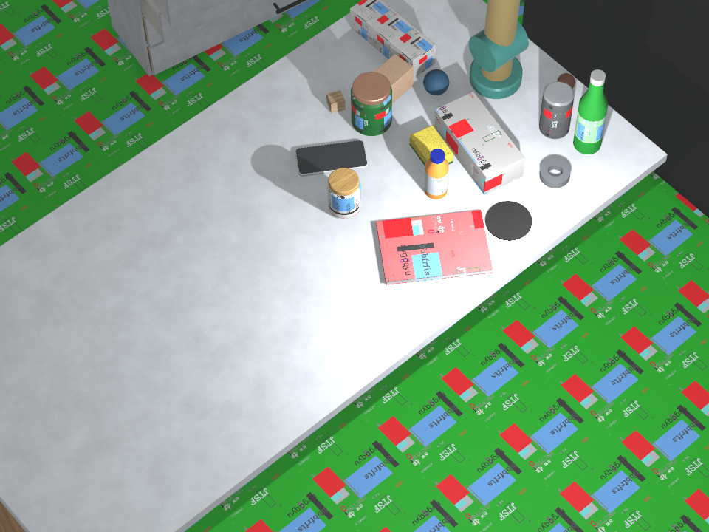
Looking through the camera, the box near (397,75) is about 12.8 ft away.
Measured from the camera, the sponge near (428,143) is 12.7 ft away.
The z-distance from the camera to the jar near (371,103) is 12.5 ft.
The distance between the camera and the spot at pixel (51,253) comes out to 12.3 ft.
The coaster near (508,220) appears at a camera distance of 12.4 ft.
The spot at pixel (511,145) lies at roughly 12.5 ft from the camera.
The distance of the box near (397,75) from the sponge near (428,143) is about 0.6 ft.
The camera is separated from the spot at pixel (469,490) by 13.7 ft.
